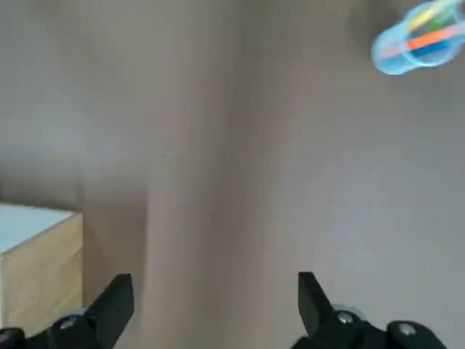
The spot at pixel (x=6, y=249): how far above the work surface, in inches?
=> 7.2
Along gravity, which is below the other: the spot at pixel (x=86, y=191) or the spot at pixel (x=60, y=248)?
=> spot at pixel (x=86, y=191)
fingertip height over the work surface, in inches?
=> 16.0
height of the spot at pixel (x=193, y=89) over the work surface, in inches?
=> 0.0
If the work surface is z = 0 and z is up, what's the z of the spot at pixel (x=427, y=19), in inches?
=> 3.4
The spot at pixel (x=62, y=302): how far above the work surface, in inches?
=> 2.7
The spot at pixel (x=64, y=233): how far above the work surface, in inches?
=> 2.5
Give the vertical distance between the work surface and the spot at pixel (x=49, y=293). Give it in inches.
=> 4.1
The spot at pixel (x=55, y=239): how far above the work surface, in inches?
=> 3.5
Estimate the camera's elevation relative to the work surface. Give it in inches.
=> 21.7
